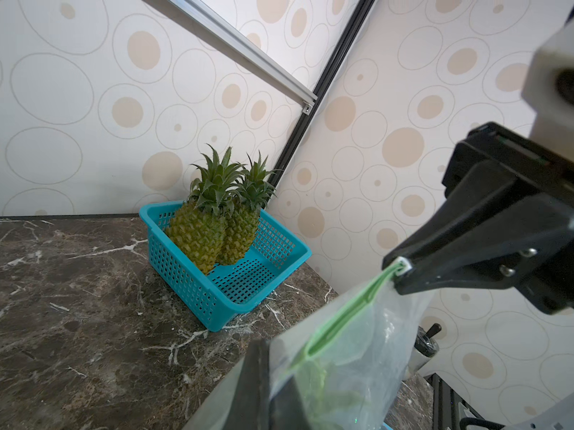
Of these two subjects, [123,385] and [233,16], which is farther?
[233,16]

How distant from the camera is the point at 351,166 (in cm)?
79.6

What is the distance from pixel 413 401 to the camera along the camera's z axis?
559 mm

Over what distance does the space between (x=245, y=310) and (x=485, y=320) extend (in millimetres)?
635

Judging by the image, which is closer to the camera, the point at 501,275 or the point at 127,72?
the point at 501,275

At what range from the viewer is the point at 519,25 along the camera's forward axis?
0.59 metres

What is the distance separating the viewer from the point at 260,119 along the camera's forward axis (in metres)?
0.73

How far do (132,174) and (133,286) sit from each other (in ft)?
0.86

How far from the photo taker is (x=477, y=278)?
160 millimetres

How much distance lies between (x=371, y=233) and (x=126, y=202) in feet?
2.27

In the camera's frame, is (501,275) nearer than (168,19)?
Yes

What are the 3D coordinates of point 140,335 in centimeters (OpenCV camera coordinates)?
(-22.0, 16.9, 34.0)

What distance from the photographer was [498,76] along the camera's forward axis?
61.3 cm

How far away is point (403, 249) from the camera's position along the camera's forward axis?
0.15 m

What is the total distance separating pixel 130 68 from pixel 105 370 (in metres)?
0.46

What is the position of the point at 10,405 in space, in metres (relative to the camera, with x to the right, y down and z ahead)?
(-0.280, 0.182, 0.217)

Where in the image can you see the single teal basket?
(180, 275)

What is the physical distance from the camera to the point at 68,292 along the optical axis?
1.083ft
